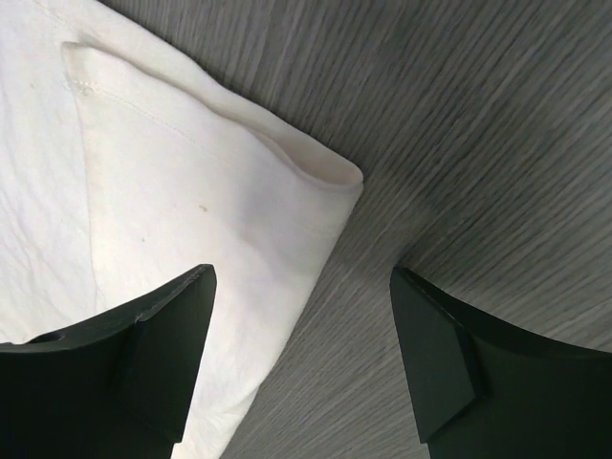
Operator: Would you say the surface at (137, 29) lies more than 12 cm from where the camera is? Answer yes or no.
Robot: Yes.
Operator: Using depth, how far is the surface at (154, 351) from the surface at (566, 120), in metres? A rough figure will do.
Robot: ~0.12 m
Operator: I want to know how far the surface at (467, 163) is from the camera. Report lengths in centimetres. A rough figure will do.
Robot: I'd estimate 12 cm.
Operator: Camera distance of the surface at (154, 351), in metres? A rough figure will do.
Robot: Roughly 0.09 m from the viewpoint.
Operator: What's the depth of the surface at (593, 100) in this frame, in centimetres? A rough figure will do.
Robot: Estimated at 10 cm.
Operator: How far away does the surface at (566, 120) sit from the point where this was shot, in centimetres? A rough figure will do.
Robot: Roughly 10 cm from the viewpoint.
